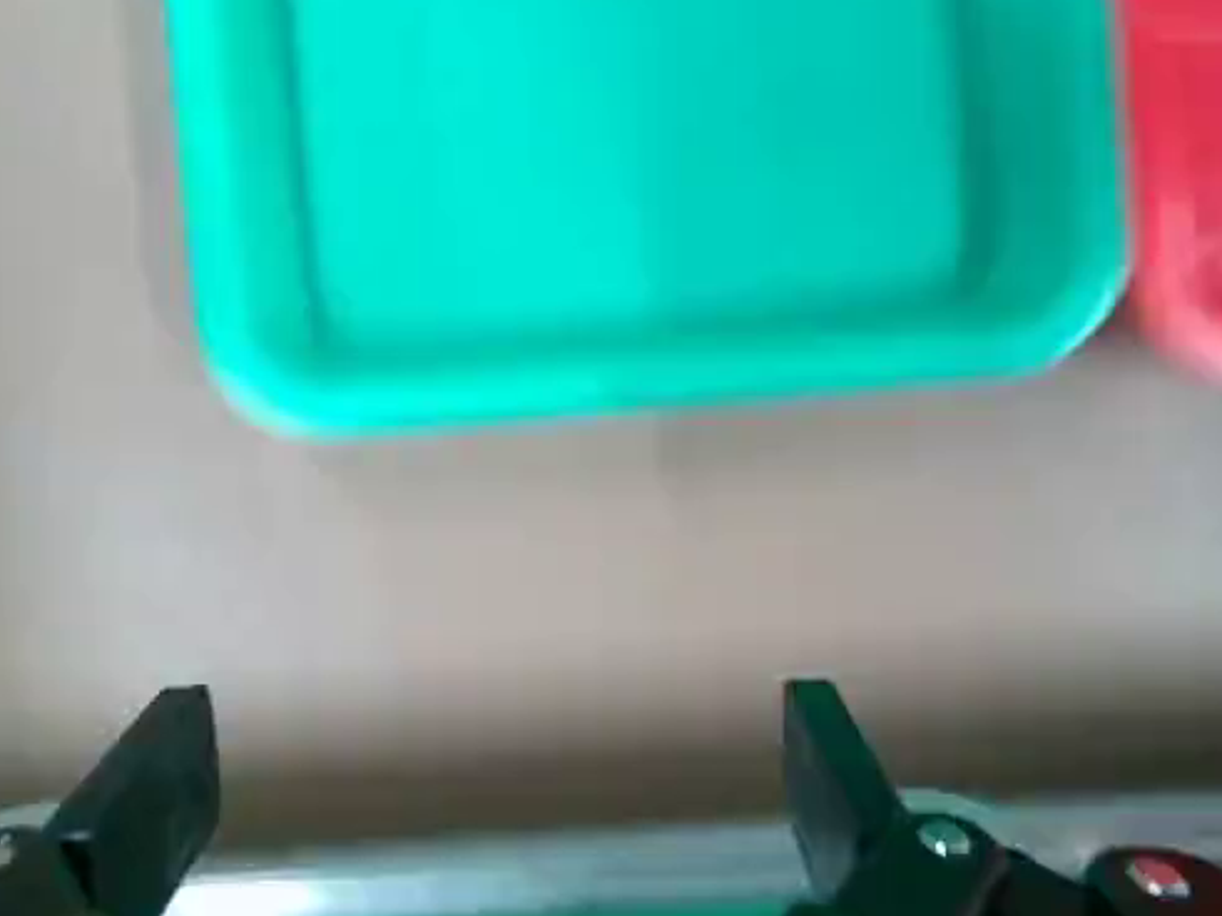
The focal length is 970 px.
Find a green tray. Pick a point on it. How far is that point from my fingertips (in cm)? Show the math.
Where the fingertips would meet: at (508, 688), depth ≈ 15.6 cm
Green tray: at (643, 78), depth ≈ 30.1 cm
Ahead = object depth − fingertip depth = 30.1 − 15.6 = 14.5 cm
Right of the fingertips ≈ 3.4 cm
Down from the fingertips ≈ -14.0 cm
Straight-line distance = √(ahead² + right² + down²) = √(14.5² + 3.4² + (-14.0)²) = 20.4 cm
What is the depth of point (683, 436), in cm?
30.5
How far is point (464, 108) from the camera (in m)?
0.303
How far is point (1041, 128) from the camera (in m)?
0.276
